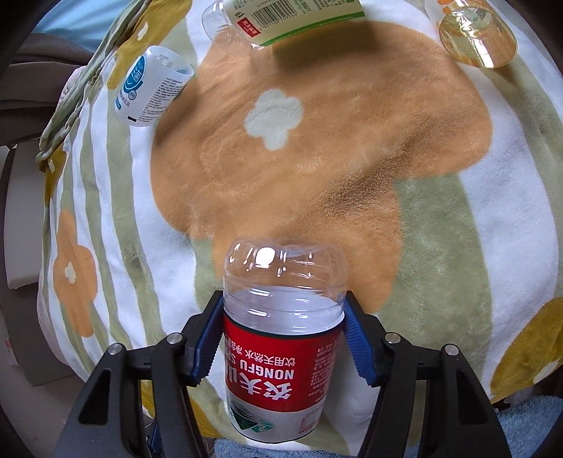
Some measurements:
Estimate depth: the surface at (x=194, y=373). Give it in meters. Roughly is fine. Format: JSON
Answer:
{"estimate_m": 0.06}
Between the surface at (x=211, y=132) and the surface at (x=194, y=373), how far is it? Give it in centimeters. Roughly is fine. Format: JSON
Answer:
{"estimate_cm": 17}
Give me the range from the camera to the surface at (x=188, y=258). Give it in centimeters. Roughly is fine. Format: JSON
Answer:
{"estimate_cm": 18}
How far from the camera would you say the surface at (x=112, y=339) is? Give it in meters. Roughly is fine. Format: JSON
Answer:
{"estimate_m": 0.27}
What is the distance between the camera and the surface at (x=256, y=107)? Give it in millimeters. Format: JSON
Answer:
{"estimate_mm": 136}
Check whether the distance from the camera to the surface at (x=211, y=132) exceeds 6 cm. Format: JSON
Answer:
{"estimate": true}
